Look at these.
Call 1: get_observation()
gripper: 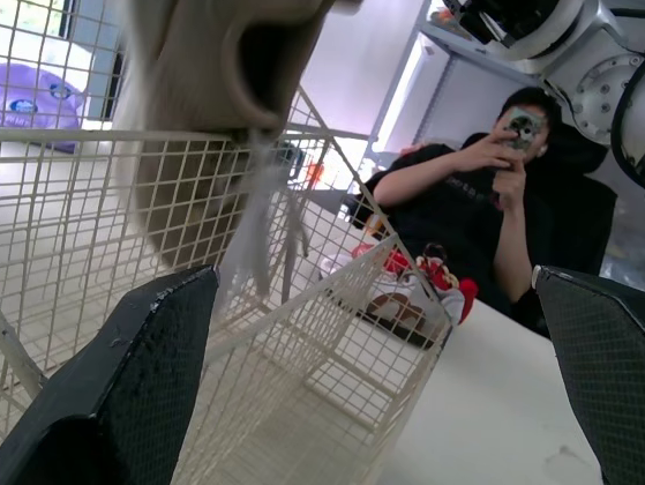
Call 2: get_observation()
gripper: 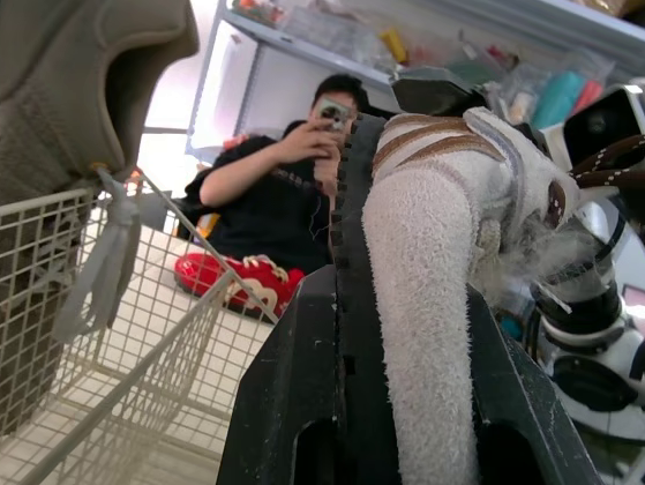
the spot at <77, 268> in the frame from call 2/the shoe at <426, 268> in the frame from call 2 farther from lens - The spot at <77, 268> in the frame from call 2.
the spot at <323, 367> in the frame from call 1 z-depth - 38 cm.
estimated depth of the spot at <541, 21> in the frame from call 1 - 28 cm.
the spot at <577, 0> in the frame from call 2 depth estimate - 125 cm.
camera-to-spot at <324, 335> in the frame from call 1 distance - 35 cm.
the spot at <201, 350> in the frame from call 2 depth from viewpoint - 33 cm.
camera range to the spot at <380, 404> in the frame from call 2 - 6 cm.
